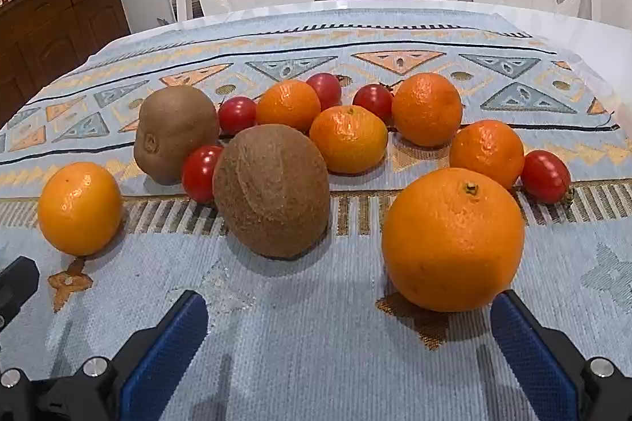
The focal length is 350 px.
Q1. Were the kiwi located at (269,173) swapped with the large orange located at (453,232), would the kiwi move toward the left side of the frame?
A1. No

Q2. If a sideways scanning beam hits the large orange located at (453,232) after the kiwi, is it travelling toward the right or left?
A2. Right

